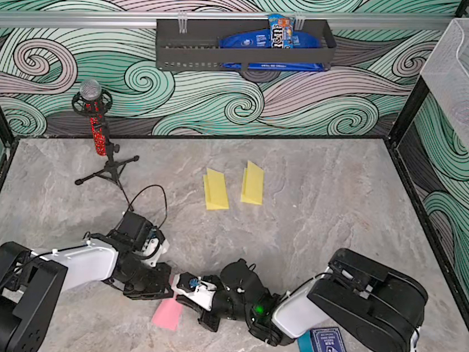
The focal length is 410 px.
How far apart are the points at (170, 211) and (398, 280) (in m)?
0.627
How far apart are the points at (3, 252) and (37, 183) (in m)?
0.642
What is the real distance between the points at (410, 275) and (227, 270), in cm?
47.8
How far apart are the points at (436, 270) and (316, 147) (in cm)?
44.2
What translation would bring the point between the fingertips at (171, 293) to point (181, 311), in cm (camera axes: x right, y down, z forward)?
2.2, 3.1, -2.8
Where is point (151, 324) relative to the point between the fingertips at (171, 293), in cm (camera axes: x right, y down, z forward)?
-4.3, 5.4, -4.1
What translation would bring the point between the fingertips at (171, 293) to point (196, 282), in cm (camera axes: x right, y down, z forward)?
5.2, -6.3, -13.9
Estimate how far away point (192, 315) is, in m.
0.887
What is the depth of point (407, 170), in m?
1.224
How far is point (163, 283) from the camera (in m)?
0.821
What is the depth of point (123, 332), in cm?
86.6
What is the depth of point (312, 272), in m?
0.957
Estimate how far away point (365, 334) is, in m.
0.508
